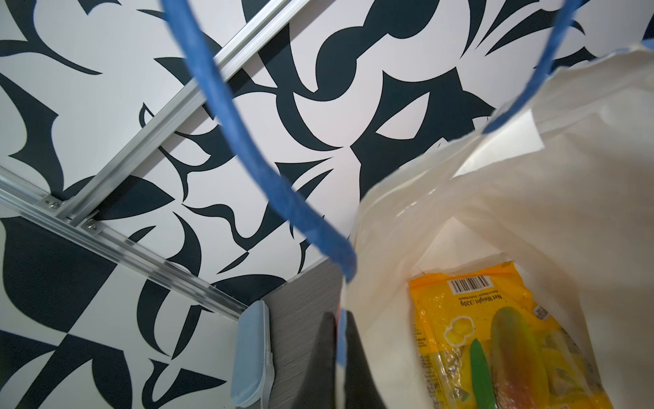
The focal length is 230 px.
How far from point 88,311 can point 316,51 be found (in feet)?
1.736

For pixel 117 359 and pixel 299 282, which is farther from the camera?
pixel 299 282

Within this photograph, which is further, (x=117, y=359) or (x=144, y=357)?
(x=144, y=357)

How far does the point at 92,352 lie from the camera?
350 mm

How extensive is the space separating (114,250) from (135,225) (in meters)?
0.052

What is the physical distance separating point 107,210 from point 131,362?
24.7cm

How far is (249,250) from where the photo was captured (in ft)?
1.679

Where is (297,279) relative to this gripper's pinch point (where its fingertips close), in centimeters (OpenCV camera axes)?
(-8.7, 13.6, 45.8)

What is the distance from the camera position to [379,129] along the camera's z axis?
16.96 inches

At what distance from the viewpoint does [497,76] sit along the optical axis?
0.416 metres

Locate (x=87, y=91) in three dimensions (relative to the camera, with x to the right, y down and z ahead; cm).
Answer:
(-34.2, -13.7, 31.6)

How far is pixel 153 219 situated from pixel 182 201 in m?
0.067

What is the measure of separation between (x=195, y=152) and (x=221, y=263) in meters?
0.249

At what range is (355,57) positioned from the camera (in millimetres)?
363

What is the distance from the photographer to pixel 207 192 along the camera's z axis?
0.425 metres

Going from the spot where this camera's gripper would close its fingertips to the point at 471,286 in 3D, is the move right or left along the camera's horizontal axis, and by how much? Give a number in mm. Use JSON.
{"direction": "right", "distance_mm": 163}

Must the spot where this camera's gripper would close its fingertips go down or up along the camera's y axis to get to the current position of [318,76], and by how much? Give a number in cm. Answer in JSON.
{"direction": "up", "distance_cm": 23.2}

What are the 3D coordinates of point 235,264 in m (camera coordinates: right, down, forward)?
(-0.224, 0.144, 0.524)

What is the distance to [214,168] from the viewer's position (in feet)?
1.326

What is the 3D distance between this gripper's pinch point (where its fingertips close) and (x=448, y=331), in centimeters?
22.2

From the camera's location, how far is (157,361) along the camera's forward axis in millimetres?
416

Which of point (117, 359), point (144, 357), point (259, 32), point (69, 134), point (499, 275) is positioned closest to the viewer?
point (499, 275)

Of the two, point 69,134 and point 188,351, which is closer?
point 69,134

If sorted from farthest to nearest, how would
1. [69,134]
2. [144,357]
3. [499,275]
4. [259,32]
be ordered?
[144,357], [69,134], [259,32], [499,275]

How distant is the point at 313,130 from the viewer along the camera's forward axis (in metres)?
0.409

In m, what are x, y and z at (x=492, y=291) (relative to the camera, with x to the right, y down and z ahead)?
(0.183, 0.102, 0.264)

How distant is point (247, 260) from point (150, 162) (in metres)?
0.263
